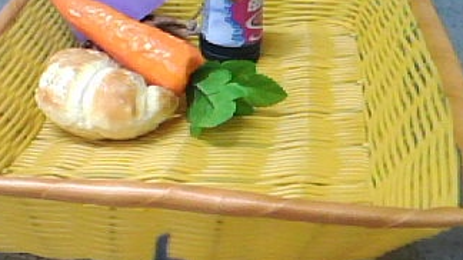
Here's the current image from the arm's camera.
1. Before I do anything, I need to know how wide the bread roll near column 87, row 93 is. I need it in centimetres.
4.9 centimetres wide.
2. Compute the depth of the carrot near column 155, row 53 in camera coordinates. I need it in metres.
The depth is 0.470 metres.
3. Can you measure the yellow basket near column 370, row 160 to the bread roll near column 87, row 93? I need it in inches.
About 6.8 inches.
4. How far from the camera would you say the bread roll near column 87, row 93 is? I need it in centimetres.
It's 43.0 centimetres away.
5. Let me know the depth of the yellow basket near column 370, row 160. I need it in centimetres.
41.4 centimetres.
